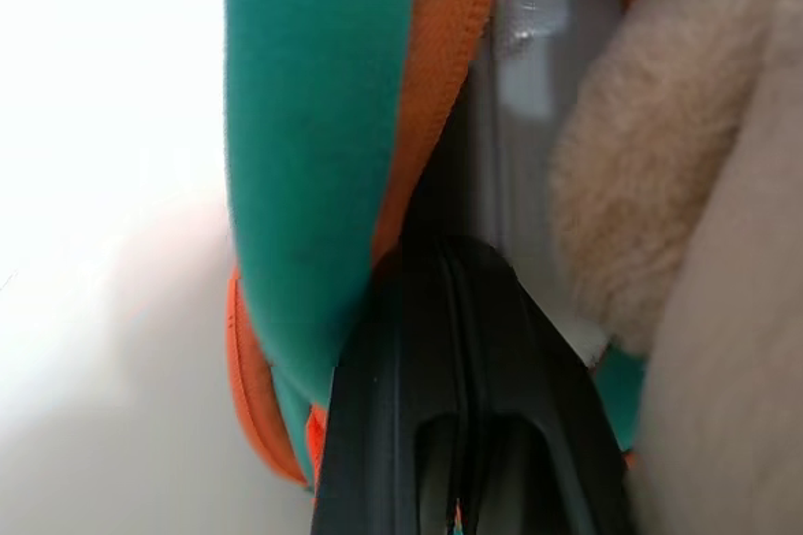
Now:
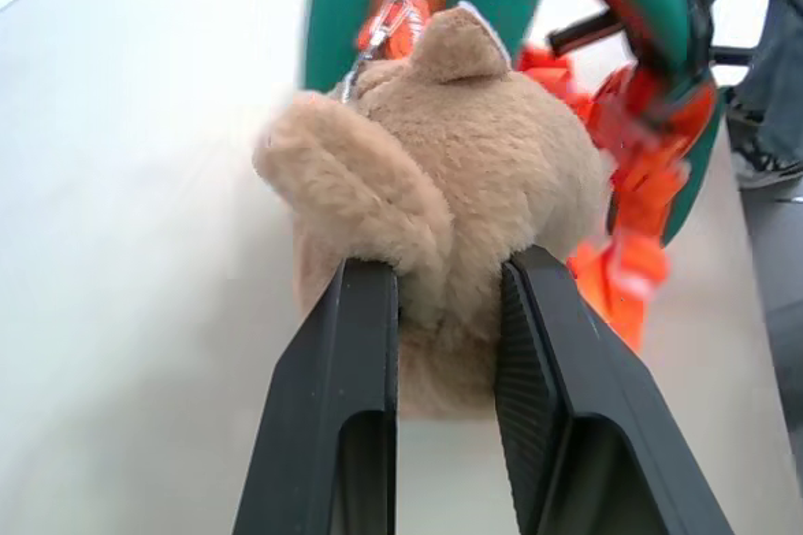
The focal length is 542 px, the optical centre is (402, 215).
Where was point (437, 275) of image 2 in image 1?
moved
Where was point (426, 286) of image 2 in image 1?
moved
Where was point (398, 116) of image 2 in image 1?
moved
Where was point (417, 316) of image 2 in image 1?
moved
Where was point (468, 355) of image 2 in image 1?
moved
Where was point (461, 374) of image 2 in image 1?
moved
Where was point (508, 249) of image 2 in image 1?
moved
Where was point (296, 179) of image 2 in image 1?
moved
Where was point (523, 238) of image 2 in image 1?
moved
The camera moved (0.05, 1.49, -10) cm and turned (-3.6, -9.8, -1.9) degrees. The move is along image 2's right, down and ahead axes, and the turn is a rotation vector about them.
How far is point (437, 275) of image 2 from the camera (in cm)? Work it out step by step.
Same point in image 1: it moved, so can't triangulate
Depth ~ 8.3 cm
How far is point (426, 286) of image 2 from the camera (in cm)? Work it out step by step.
Same point in image 1: it moved, so can't triangulate
Depth ~ 8.3 cm
